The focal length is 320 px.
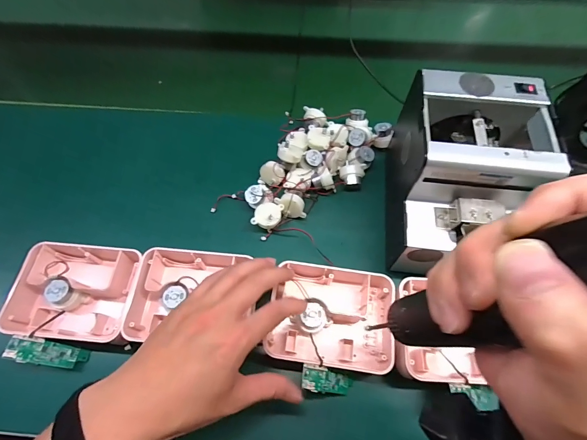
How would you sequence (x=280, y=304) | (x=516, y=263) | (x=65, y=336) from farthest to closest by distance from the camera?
(x=65, y=336), (x=280, y=304), (x=516, y=263)

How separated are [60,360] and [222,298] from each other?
20.8 cm

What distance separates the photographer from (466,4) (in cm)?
90.0

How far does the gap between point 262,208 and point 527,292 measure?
0.33 metres

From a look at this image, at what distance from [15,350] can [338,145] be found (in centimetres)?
42.6

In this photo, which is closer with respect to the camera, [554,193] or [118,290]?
[554,193]

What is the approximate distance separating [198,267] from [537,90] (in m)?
0.41

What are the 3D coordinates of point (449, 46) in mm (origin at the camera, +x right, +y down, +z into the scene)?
(496, -552, 1023)

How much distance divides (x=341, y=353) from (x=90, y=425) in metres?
0.23

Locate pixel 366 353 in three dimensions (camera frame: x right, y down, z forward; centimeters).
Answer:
(7.8, 14.3, 34.4)

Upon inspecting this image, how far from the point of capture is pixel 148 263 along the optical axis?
352 millimetres

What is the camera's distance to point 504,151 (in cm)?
28.8

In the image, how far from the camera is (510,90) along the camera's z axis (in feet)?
1.04

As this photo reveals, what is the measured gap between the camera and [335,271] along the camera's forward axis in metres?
0.36

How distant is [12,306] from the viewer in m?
0.34

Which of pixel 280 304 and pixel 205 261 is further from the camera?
pixel 205 261

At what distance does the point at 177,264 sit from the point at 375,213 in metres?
0.26

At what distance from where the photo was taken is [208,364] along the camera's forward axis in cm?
23.2

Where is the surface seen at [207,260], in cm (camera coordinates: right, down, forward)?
(-10.1, 4.8, 37.6)

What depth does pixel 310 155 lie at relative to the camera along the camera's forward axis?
1.419 ft

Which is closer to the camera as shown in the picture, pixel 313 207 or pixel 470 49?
pixel 313 207

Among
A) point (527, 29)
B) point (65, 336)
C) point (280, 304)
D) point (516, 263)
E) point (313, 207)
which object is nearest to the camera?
point (516, 263)

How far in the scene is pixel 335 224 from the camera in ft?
1.40
